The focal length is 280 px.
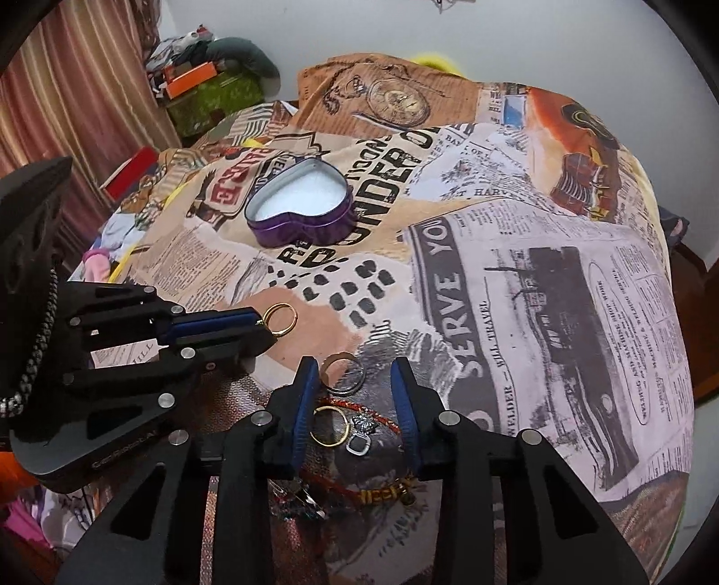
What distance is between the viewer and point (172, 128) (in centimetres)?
123.6

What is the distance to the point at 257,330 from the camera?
0.451 feet

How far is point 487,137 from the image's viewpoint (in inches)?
11.60

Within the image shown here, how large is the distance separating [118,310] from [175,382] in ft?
0.182

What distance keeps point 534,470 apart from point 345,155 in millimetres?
325

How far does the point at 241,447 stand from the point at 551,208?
0.292 meters

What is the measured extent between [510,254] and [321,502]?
6.97 inches

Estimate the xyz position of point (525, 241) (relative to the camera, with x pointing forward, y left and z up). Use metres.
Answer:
(0.168, -0.125, 0.040)

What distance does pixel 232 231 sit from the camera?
0.904ft

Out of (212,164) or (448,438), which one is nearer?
(448,438)

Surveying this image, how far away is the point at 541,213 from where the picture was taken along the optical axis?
0.626 ft

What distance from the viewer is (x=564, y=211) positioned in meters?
0.206

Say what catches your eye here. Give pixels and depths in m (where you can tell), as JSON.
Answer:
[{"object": "silver pendant", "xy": [360, 439], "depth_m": 0.107}, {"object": "silver ring", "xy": [344, 372]}, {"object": "gold ring", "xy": [331, 426]}, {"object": "red bracelet", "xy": [369, 495]}]

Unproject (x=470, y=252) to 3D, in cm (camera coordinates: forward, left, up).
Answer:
(16.2, -7.5, 2.9)

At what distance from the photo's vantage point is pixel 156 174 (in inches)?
28.95

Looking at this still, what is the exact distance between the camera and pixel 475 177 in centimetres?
23.1

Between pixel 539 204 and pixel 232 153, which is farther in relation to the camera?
pixel 232 153

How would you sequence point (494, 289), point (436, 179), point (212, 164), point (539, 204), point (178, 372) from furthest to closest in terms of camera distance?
1. point (212, 164)
2. point (436, 179)
3. point (539, 204)
4. point (494, 289)
5. point (178, 372)
